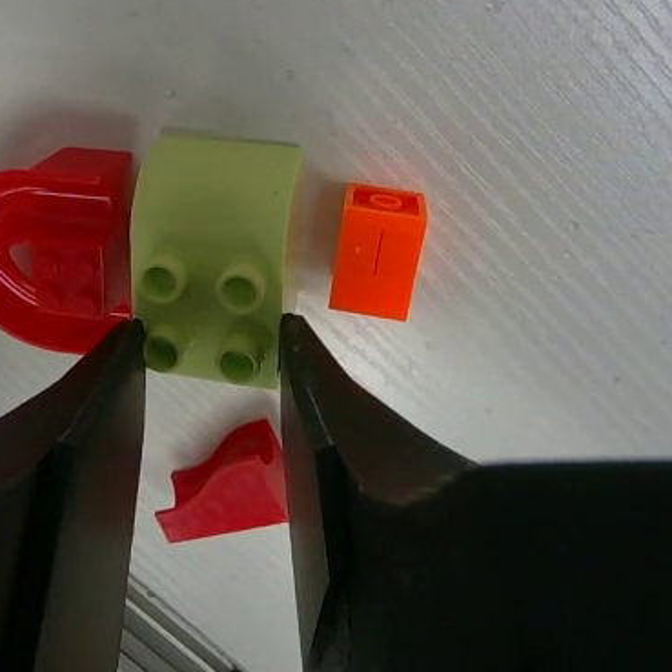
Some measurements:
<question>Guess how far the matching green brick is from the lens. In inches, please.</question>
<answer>approximately 5.3 in</answer>
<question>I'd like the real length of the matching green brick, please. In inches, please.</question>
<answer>approximately 1.9 in</answer>
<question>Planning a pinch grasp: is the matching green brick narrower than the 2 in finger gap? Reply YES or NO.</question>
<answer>YES</answer>
